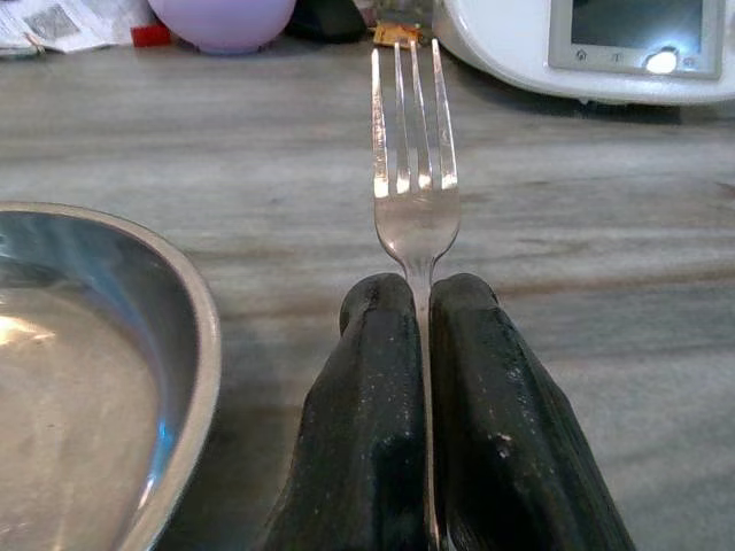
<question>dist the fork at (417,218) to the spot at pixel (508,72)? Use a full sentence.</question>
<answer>Taking depth into account, the fork at (417,218) and the spot at pixel (508,72) are 24.6cm apart.</answer>
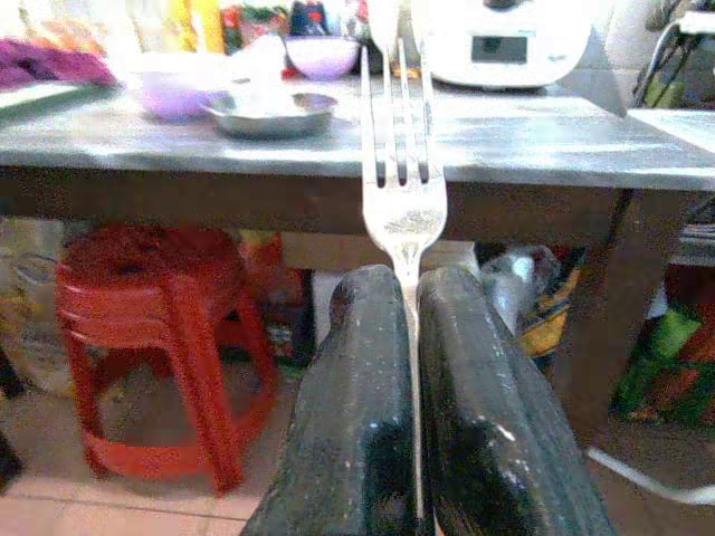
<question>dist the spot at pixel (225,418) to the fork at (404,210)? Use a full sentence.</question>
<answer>Taking depth into account, the spot at pixel (225,418) and the fork at (404,210) are 81.3cm apart.</answer>
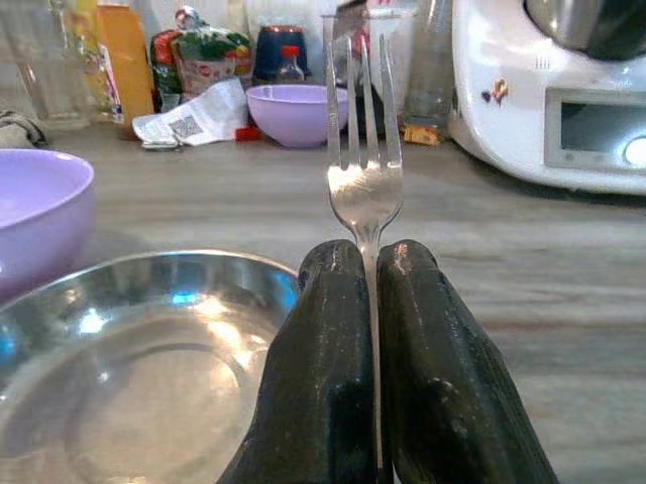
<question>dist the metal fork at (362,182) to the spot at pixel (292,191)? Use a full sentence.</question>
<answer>Taking depth into account, the metal fork at (362,182) and the spot at pixel (292,191) are 27.5cm apart.</answer>
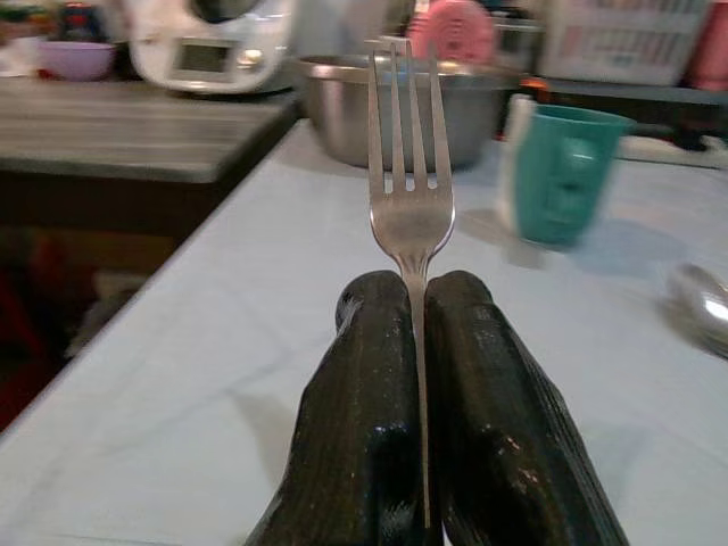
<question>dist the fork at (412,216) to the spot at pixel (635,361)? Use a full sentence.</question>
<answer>Taking depth into account, the fork at (412,216) and the spot at pixel (635,361) are 17.8cm apart.</answer>
